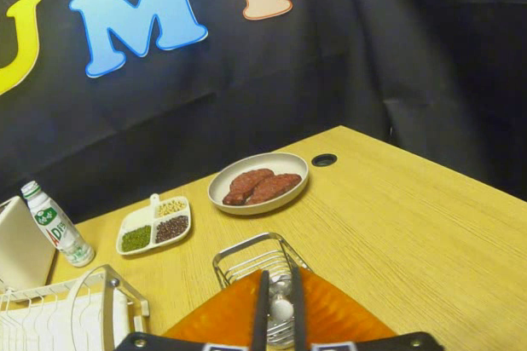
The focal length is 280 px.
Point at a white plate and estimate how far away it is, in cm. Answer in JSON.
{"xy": [286, 163], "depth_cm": 54.4}
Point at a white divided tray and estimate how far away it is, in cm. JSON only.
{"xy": [145, 216], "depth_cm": 49.2}
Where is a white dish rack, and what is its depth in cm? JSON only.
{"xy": [84, 325], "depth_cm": 24.1}
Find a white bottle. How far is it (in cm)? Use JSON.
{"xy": [55, 222], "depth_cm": 33.8}
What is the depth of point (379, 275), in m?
0.27
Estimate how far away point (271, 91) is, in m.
0.81
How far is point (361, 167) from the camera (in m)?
0.48
